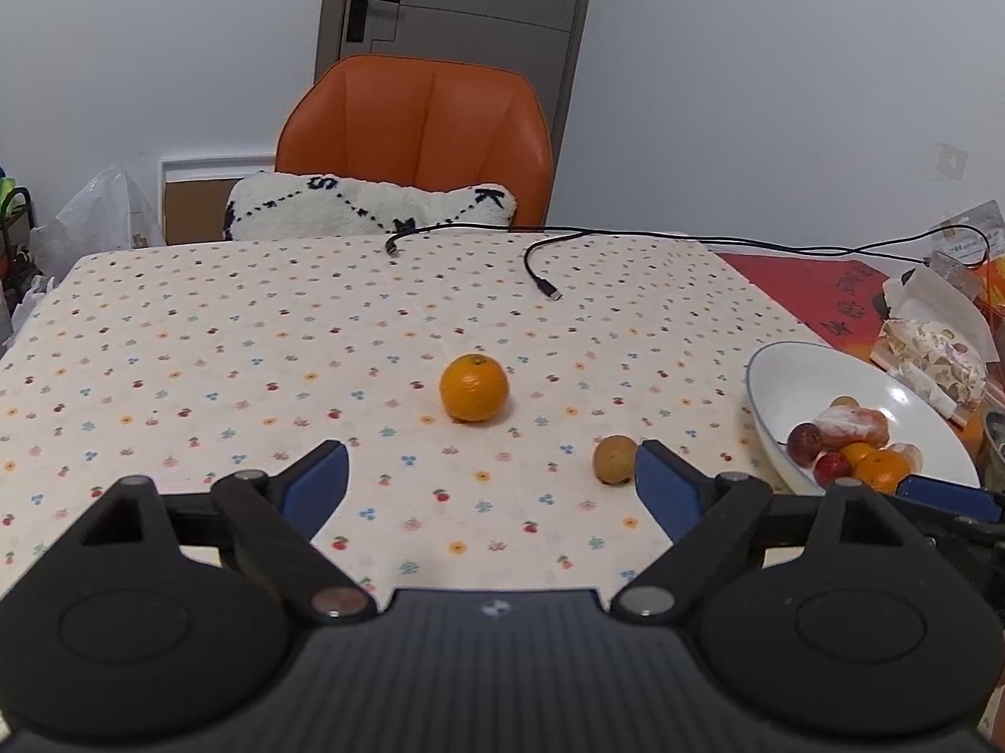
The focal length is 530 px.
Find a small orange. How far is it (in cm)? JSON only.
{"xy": [473, 386], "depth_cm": 28.7}
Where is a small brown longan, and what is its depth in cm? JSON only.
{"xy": [614, 456], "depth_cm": 26.5}
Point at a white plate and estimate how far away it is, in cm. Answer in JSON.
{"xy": [794, 382], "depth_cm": 35.2}
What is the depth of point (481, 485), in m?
0.26
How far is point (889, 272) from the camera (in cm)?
77.6
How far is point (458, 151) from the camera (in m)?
0.90
